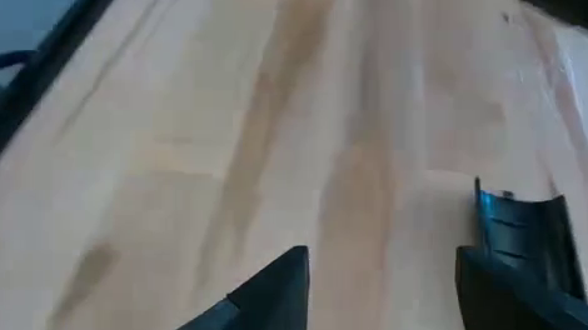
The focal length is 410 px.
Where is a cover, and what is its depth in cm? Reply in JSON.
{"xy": [524, 225], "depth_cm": 17.4}
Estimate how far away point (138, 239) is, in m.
0.16
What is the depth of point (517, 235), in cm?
17.0
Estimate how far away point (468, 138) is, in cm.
20.3
